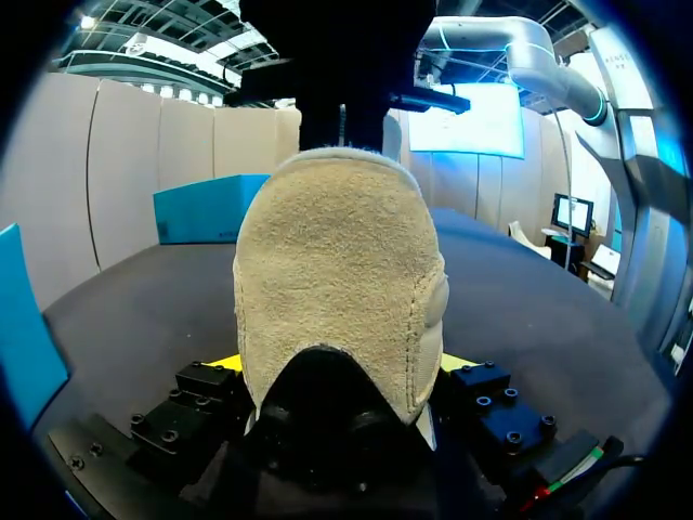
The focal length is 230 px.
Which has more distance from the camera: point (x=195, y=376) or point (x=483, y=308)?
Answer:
point (x=483, y=308)
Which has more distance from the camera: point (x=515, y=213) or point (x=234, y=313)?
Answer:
point (x=515, y=213)
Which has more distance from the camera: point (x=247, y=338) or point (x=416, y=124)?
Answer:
point (x=416, y=124)
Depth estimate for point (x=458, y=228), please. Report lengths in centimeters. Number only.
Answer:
58
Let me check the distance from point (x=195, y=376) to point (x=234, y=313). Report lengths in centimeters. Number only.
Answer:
14
